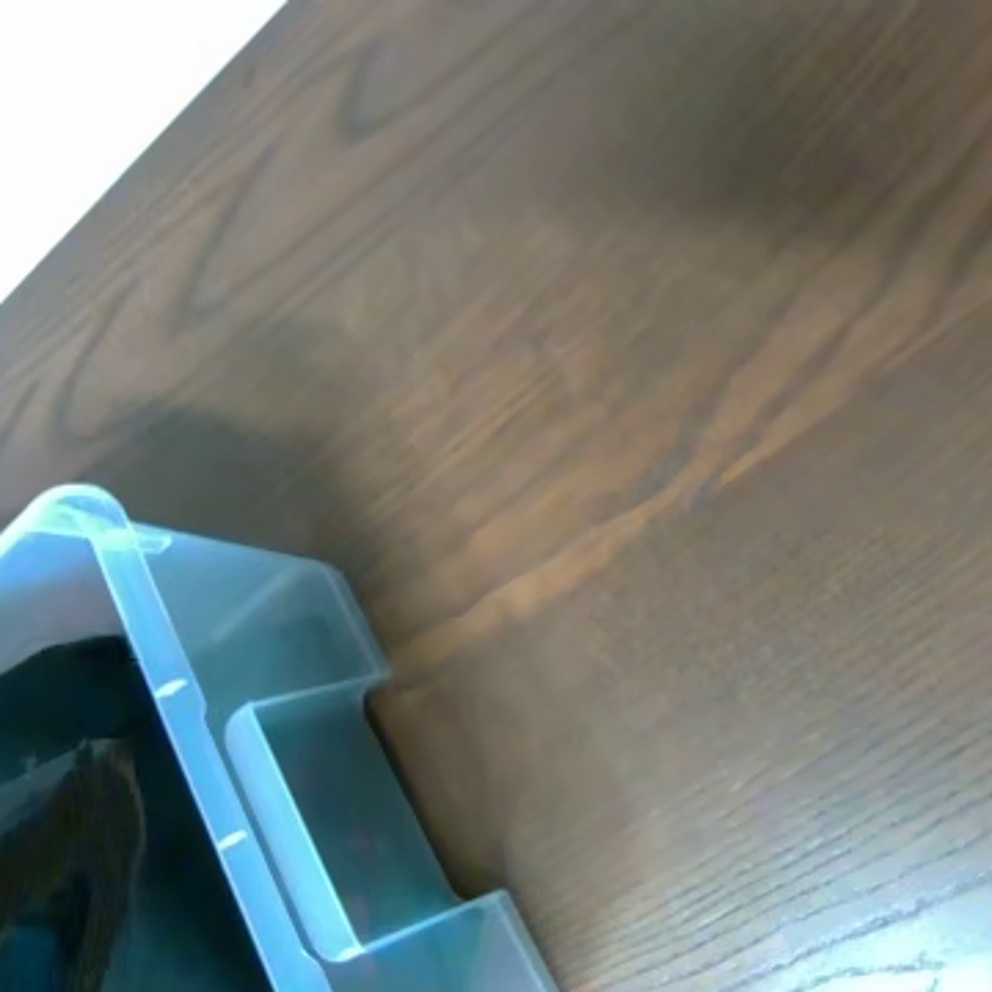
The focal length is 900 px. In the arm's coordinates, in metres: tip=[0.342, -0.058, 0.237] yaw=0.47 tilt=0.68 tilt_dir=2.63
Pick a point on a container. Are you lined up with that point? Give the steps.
Container: at (238, 618)
Where the gripper would land if lowered straight down: (866, 670)
Gap right in the picture ≈ -0.215 m
Gap up in the picture ≈ 0.016 m
Picture right, in the arm's axes = (cos(yaw), sin(yaw)) = (cos(0.47), sin(0.47)) = (0.892, 0.453)
Picture up, in the arm's axes = (-sin(yaw), cos(yaw)) = (-0.453, 0.892)
Move = gap right × picture right + gap up × picture up = -0.215 × (0.892, 0.453) + 0.016 × (-0.453, 0.892) = (-0.199, -0.083) m
Goal = tip + move = (0.342, -0.058) + (-0.199, -0.083) = (0.143, -0.141) m
Distance to move = √((-0.199)² + (-0.083)²) = 0.216 m
Lined up (within 0.02 m)? 0.216 ≥ 0.02, so no
